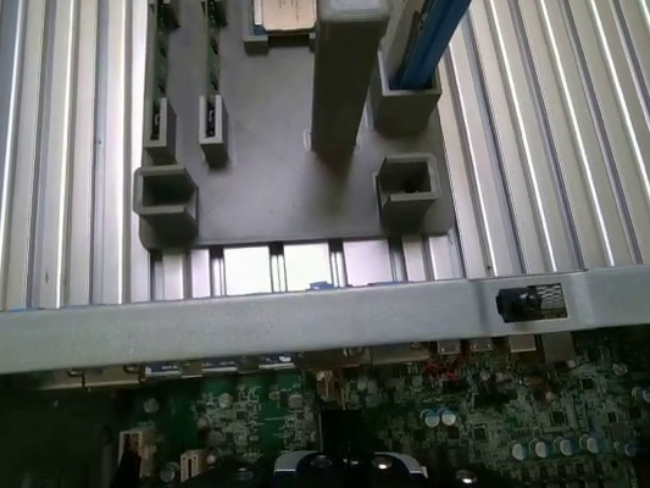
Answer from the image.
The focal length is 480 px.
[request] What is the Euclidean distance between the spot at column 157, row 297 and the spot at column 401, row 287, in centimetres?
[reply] 21.3 cm
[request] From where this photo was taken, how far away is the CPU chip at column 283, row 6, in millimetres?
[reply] 344 mm
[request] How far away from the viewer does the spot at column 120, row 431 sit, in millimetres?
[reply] 261 mm
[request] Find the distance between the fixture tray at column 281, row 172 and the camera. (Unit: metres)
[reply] 0.325 m
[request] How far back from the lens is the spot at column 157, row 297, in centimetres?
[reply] 30.5 cm
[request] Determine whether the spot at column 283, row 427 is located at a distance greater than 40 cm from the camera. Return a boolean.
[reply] false
